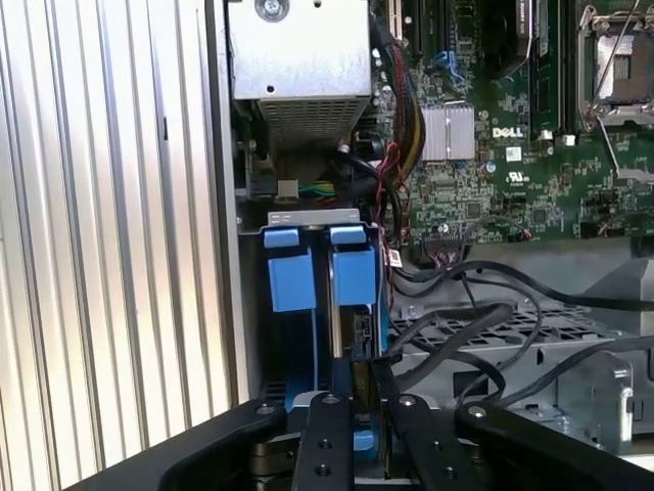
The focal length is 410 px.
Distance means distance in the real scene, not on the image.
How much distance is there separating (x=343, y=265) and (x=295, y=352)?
9.3 centimetres

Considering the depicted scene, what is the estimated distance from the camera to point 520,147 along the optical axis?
1.106 ft

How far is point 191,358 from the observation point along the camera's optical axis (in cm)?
34.6

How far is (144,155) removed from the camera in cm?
33.1

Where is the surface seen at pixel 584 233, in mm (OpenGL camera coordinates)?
(223, 15, -348)

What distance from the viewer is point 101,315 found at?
33.7 cm

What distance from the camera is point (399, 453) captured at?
0.089 metres

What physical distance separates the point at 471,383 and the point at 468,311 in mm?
89

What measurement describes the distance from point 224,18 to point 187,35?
18.6 cm

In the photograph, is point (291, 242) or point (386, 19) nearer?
point (291, 242)

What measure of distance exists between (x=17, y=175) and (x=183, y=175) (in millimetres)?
130

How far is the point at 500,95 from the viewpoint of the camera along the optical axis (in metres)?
0.331

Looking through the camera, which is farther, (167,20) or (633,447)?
(167,20)

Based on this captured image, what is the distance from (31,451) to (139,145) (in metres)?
0.273

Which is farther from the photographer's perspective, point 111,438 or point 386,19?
point 111,438

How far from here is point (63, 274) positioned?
1.086 feet

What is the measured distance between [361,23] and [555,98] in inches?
8.26

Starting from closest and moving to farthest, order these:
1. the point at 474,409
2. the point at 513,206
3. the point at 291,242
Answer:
the point at 474,409
the point at 291,242
the point at 513,206

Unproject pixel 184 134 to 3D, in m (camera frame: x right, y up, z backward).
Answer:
(-0.117, 0.096, -0.333)

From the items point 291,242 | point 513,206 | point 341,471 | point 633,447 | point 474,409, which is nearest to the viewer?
point 341,471

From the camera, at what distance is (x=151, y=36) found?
327 millimetres

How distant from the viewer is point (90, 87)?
1.060ft

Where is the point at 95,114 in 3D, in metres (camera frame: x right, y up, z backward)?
(-0.187, 0.111, -0.325)
